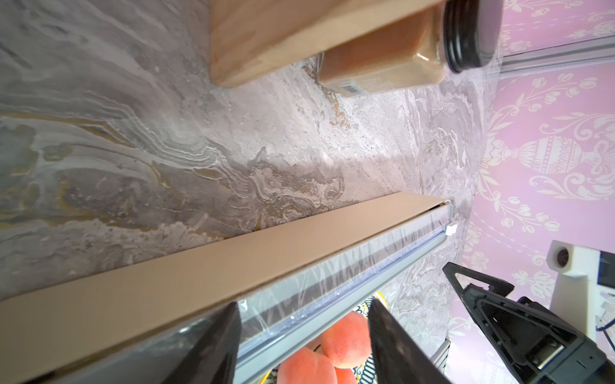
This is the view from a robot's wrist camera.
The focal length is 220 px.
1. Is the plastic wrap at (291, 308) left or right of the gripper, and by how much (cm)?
0.7 left
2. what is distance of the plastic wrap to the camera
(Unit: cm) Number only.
11.4
